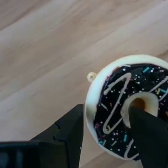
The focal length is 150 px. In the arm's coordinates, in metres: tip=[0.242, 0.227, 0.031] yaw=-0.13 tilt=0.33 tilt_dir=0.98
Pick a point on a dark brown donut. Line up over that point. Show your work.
Dark brown donut: at (145, 94)
Where the gripper would land: (109, 111)
Offset right in the picture ≈ 0.023 m
Offset up in the picture ≈ 0.013 m
Picture right, in the arm's axes = (cos(yaw), sin(yaw)) = (cos(-0.13), sin(-0.13)) = (0.992, -0.130)
Picture up, in the arm's axes = (-sin(yaw), cos(yaw)) = (0.130, 0.992)
Move = offset right * picture right + offset up * picture up = 0.023 * (0.992, -0.130) + 0.013 * (0.130, 0.992) = (0.025, 0.010) m
New position = tip + move = (0.242, 0.227) + (0.025, 0.010) = (0.267, 0.237) m
Length of the move = sqrt(0.025^2 + 0.010^2) = 0.027 m
Lined up to begin with (within 0.02 m)? 0.027 >= 0.02, so no
